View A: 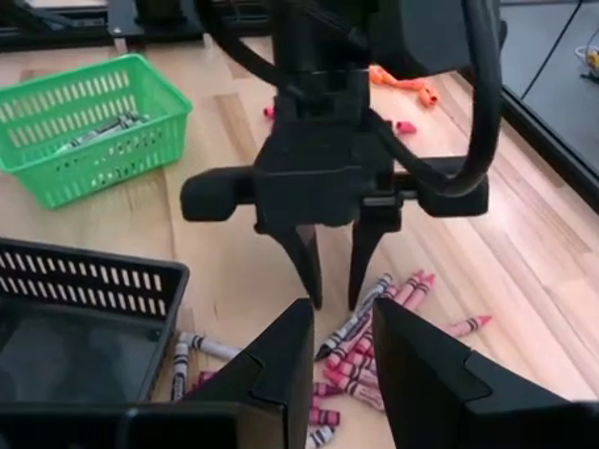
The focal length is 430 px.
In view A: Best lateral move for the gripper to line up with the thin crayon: left.
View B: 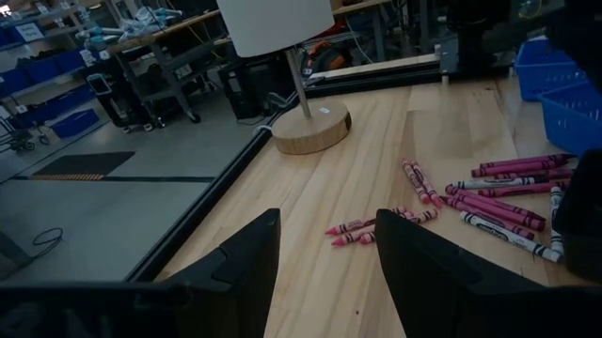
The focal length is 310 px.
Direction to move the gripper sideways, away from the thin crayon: left.
